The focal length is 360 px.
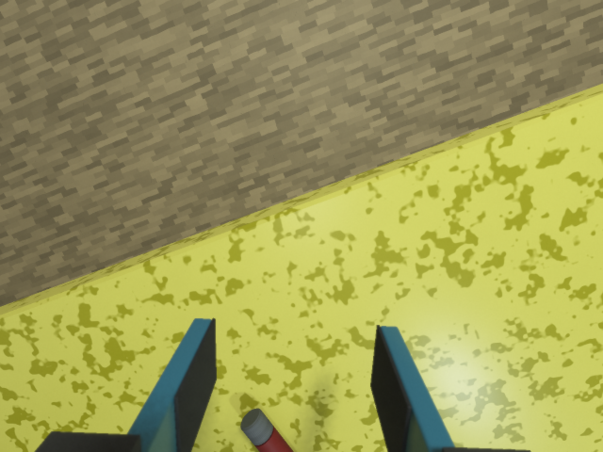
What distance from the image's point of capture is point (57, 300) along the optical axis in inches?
7.22

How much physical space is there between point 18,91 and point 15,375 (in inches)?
32.14

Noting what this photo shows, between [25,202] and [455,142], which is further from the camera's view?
[25,202]

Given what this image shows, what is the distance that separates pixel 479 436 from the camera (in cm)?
20.1

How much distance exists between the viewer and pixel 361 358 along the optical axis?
18.9 cm

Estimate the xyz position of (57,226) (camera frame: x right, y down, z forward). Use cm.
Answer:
(-57.4, 0.1, 84.5)

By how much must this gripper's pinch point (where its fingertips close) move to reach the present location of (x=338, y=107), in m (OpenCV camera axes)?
(0.081, -0.292, 0.653)

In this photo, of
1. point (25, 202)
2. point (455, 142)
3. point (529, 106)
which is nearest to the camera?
point (455, 142)

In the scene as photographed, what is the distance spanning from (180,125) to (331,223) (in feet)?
2.313

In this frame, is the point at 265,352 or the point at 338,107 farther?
the point at 338,107

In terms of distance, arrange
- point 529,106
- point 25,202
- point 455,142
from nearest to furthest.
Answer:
1. point 455,142
2. point 529,106
3. point 25,202

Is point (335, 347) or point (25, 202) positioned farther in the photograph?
point (25, 202)

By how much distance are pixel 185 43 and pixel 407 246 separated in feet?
2.440

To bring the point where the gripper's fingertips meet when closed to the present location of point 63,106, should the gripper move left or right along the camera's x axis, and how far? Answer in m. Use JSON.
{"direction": "left", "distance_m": 0.510}

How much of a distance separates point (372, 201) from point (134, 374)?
15.6 centimetres

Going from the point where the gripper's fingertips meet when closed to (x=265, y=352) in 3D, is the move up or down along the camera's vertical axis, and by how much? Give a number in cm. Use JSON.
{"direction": "down", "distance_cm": 2.6}

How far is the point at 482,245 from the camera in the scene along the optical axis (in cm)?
17.3

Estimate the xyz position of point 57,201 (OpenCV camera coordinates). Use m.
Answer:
(-0.563, -0.058, 0.829)

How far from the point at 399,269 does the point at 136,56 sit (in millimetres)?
787

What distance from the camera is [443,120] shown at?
0.771 m

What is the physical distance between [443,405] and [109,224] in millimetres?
838

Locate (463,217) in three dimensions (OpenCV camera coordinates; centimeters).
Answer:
(7.6, -0.4, 16.9)

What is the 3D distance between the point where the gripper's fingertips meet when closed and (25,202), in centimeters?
96.1

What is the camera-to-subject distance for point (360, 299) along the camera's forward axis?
0.593 ft

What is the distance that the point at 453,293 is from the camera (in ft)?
0.588

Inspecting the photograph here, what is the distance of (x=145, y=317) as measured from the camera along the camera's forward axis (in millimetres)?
185

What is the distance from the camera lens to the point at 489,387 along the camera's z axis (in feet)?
0.632
